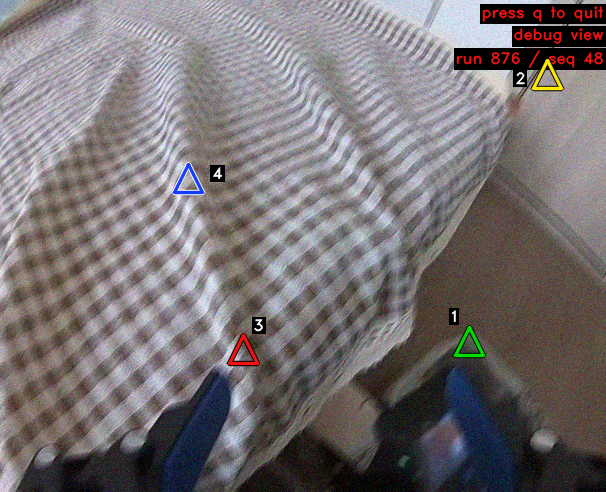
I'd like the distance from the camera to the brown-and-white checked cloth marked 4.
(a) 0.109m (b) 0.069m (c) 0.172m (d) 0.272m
c
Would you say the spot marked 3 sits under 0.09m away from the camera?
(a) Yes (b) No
b
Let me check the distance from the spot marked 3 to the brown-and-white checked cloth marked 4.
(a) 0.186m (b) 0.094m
b
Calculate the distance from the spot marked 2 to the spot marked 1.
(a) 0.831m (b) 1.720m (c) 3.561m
a
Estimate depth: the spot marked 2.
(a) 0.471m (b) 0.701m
b
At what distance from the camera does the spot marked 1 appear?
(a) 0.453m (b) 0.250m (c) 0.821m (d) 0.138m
a
